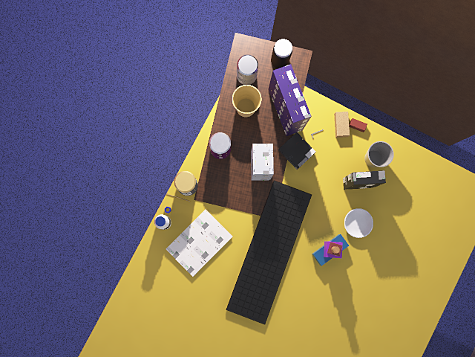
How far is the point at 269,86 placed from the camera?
1.928 metres

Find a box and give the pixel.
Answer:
(289, 100)

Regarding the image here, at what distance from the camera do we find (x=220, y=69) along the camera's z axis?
2.907m

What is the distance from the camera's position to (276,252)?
190.7 centimetres

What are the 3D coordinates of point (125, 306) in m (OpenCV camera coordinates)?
(-0.351, 0.402, 1.903)

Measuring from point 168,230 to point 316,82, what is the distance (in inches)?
51.39

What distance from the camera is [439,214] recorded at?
1946 millimetres

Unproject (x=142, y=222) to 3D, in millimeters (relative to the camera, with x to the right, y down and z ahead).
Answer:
(-441, 202, 2824)

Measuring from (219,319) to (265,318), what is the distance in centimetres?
14.5

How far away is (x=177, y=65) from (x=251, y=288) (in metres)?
1.384

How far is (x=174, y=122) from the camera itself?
2.876 m

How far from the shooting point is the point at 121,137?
2.865 m

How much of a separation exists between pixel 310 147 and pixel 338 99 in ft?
3.395

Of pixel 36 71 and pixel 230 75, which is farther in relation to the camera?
pixel 36 71

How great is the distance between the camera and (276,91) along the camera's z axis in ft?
6.018

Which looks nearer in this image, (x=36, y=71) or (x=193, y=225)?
(x=193, y=225)

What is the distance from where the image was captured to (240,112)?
1877 mm
